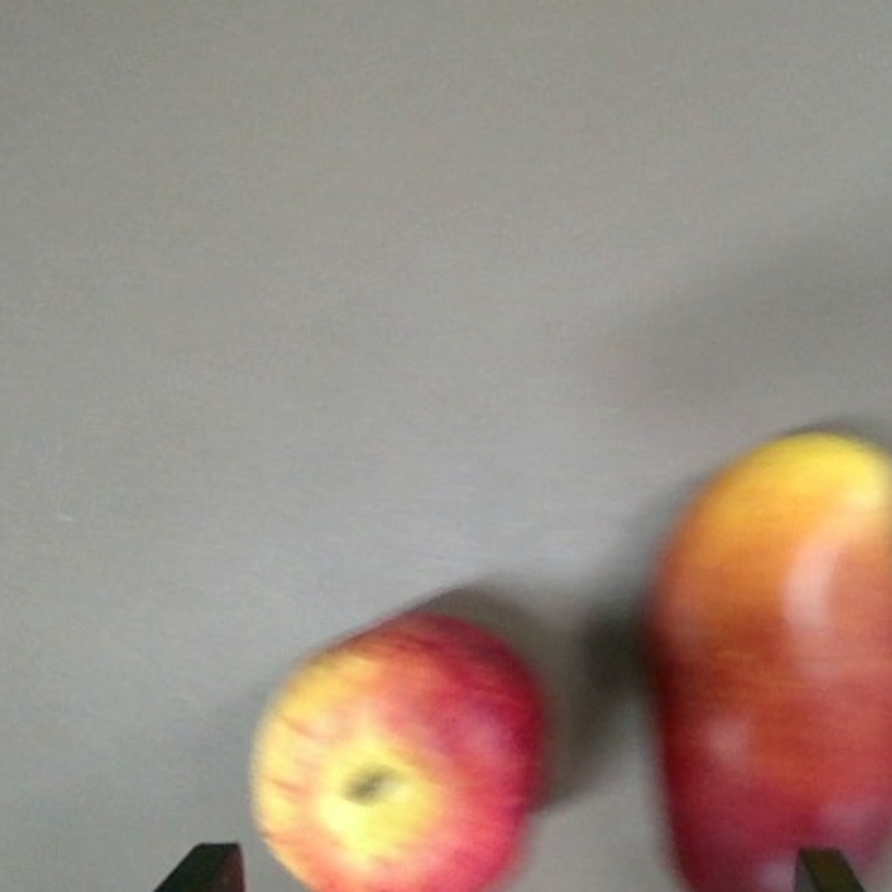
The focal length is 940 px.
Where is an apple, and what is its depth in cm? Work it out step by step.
Position in the image: (395, 775)
Endpoints: (259, 737), (537, 792)
Size in pixels = √((537 − 259)² + (792 − 737)²) = 283 px
True size ≈ 6.5 cm
Depth = focal length × true size ÷ size in pixels = 940 × 6.5 ÷ 283 = 21.6 cm
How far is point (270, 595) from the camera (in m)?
0.275
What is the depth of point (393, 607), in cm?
27.0
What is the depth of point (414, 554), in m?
0.268
